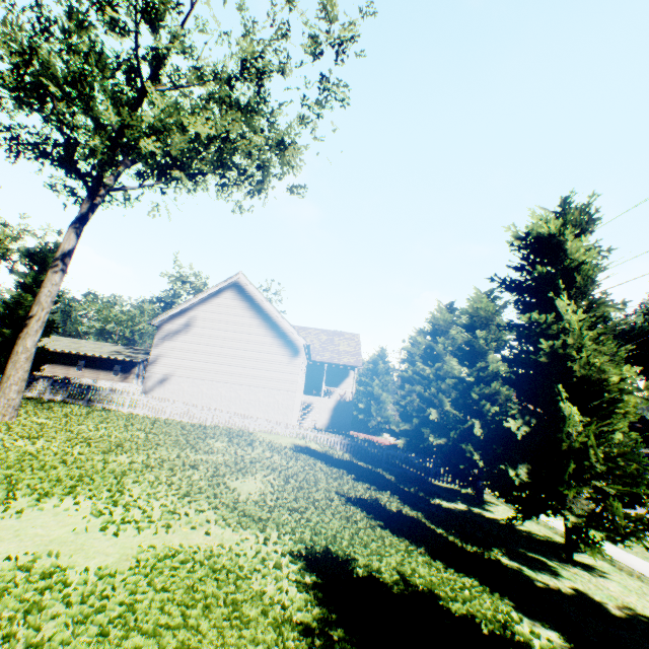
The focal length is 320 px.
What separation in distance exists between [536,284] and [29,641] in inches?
558

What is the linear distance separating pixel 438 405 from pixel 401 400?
6.67 meters

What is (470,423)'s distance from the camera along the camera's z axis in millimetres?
15125

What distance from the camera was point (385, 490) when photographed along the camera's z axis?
487 inches

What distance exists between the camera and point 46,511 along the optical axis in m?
5.41

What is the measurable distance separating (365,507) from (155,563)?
657 centimetres

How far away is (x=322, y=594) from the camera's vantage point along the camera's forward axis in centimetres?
489

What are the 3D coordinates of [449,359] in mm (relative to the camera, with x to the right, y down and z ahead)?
(8135, 2272, 21078)

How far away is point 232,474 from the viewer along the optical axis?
9.59 m

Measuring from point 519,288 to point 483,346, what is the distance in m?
4.25

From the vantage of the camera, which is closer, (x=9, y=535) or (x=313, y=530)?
(x=9, y=535)

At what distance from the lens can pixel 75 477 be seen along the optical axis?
7059 millimetres

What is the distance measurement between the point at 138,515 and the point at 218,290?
18854 mm

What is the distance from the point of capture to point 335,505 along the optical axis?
9102mm

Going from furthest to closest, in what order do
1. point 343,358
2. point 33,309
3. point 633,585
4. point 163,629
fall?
point 343,358, point 33,309, point 633,585, point 163,629

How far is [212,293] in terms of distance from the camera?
23266 mm

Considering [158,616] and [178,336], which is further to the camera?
[178,336]

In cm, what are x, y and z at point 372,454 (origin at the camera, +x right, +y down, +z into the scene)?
(274, 742, 1848)

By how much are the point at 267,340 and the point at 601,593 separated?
62.3 ft

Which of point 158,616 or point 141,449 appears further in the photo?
point 141,449

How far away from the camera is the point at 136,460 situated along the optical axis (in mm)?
9258

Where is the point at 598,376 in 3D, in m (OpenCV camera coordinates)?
(8.31, 1.58, 9.83)

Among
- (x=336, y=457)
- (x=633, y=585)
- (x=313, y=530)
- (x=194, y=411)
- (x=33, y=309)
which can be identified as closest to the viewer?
(x=313, y=530)
